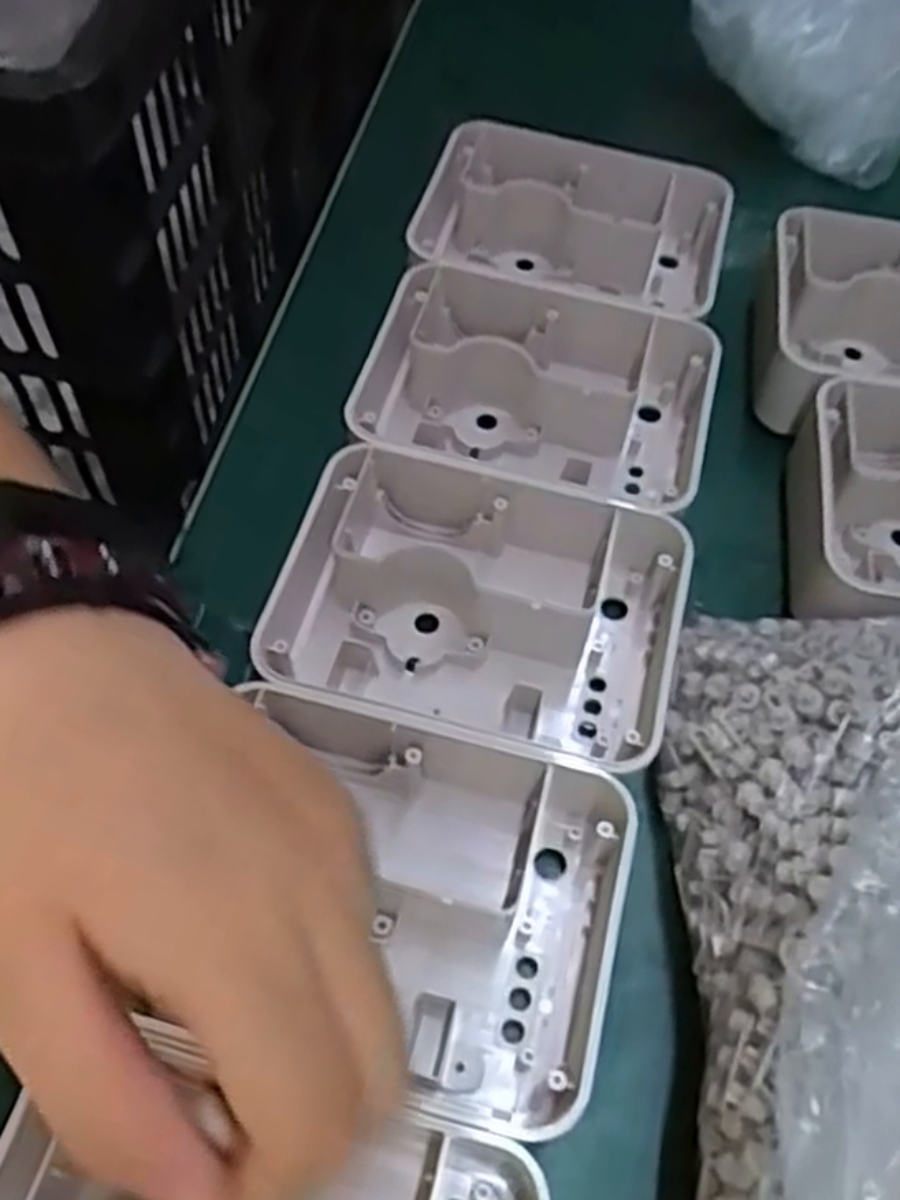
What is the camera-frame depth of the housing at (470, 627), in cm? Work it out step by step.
Edges: (289, 549), (675, 653)
Actual size across the line of sight ≈ 13.3 cm
Apparent size = √((675 − 289)² + (653 − 549)²) = 400 px
Focal length ≈ 1000 px
Depth = focal length × actual size / apparent size = 1000 × 13.3 / 400 = 33.2 cm
